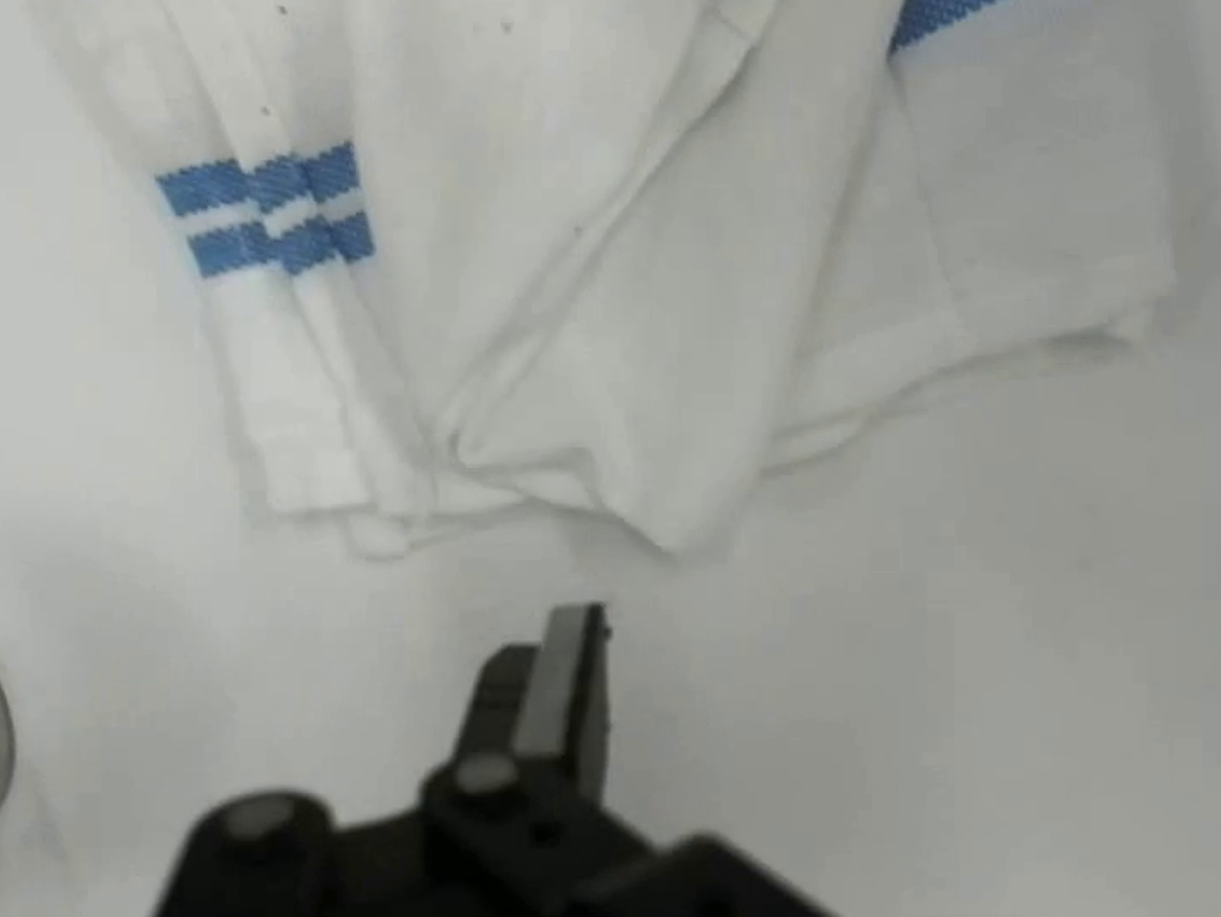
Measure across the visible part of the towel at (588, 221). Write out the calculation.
True span ≈ 22.3 cm
Opposite edges: (169, 221), (1177, 221)
Apparent span = 1177 − 169 = 1008 px
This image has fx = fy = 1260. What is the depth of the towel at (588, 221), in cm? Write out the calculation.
Distance = focal length × true span ÷ apparent span = 1260 × 22.3 ÷ 1008 = 27.9 cm
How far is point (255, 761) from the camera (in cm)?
33.4
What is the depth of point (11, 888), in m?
0.356
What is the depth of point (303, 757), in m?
0.332
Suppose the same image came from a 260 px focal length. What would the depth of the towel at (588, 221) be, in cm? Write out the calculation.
Distance = focal length × true span ÷ apparent span = 260 × 22.3 ÷ 1008 = 5.8 cm
